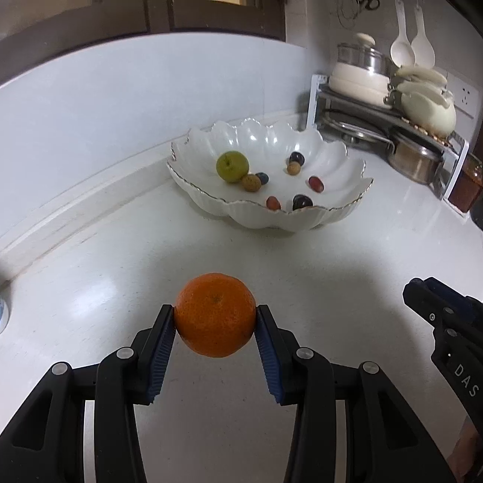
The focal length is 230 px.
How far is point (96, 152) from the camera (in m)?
0.267
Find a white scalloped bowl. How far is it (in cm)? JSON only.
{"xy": [267, 146], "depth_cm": 37.6}
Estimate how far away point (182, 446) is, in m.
0.129
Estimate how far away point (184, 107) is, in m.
0.316
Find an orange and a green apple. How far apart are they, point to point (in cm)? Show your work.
Orange: pixel (216, 307), depth ≈ 10.4 cm
Green apple: pixel (232, 167), depth ≈ 30.2 cm
Gap in the image plane ≈ 14.7 cm
Depth gap = 30.2 - 10.4 = 19.8 cm
Total distance = sqrt(gap in the image plane^2 + depth gap^2) = sqrt(14.7^2 + 19.8^2) = 24.7 cm
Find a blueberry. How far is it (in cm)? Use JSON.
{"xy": [300, 200], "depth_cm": 26.7}
